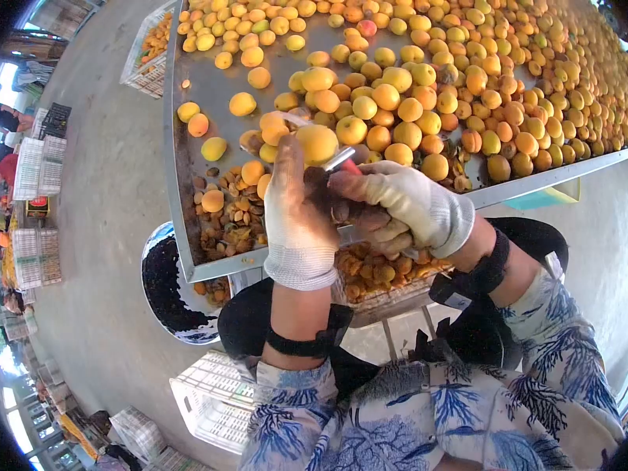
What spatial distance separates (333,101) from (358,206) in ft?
0.64

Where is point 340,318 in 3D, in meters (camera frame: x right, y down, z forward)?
(0.033, 0.104, 0.290)

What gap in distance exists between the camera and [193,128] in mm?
387

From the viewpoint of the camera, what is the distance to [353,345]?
0.79m

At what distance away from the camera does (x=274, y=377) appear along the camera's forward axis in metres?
0.24

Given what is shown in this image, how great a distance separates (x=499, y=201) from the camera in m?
0.27

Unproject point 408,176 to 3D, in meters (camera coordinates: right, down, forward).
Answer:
(0.081, -0.051, 0.192)

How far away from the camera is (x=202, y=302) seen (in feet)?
2.27

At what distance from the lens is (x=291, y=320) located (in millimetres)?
226

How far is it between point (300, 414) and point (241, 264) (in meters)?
0.22

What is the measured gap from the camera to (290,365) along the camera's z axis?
242 millimetres

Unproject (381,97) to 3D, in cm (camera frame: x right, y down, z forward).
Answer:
(9.5, -19.6, 29.0)

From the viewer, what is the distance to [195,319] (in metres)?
0.64

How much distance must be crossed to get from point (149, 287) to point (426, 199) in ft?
2.24

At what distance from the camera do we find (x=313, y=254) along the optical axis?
0.694 feet

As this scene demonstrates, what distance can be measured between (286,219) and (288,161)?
4.9 cm
